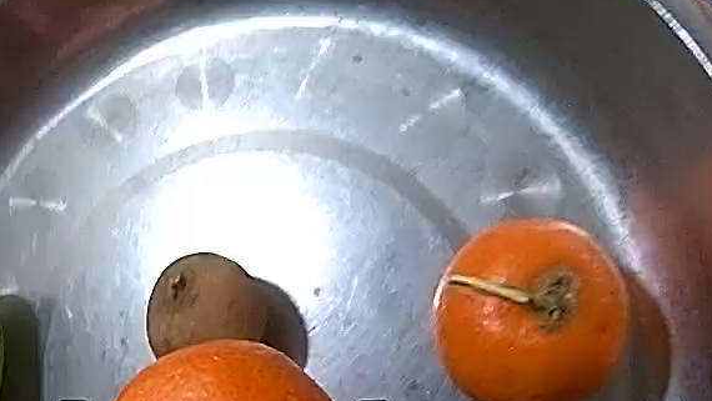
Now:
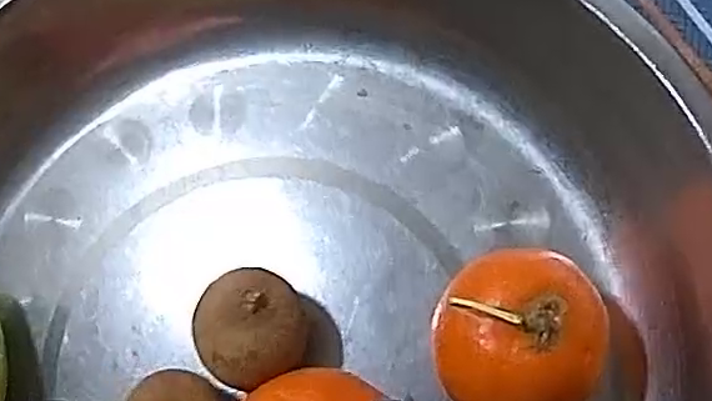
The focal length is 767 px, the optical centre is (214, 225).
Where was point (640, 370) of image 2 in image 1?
[662, 350]
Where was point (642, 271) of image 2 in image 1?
[663, 242]
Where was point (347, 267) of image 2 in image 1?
[346, 245]
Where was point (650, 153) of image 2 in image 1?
[668, 111]
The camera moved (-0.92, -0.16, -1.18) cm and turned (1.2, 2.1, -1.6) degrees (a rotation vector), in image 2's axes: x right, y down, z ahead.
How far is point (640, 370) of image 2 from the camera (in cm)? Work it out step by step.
Match in image 1: (662, 350)
Lens distortion: too large to triangulate
Depth by eye ≈ 15.1 cm
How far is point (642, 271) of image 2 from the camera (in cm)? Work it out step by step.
Match in image 1: (663, 242)
Lens distortion: too large to triangulate
Depth by eye ≈ 15.2 cm
